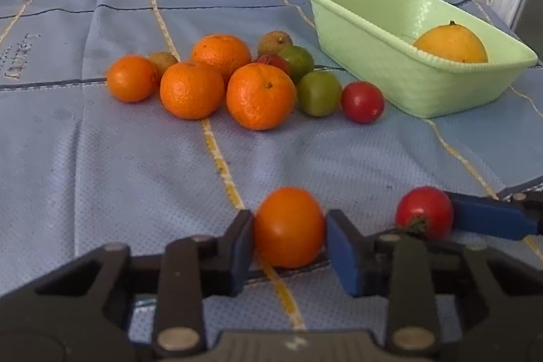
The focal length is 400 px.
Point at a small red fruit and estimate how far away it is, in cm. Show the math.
Location: (364, 103)
Edge pixels: (341, 102), (384, 102)
Size in the image = 384 − 341 = 43 px
Actual size ≈ 2.8 cm
Depth = focal length × actual size / size in the image = 400 × 2.8 / 43 = 26.0 cm
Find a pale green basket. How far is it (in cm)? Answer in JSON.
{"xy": [370, 26], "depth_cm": 26.1}
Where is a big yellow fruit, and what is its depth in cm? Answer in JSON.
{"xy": [453, 40], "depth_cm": 27.0}
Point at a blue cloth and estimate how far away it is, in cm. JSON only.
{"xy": [55, 171], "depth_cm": 16.9}
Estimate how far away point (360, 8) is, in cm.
37.9
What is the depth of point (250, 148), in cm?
21.3
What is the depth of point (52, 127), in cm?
19.4
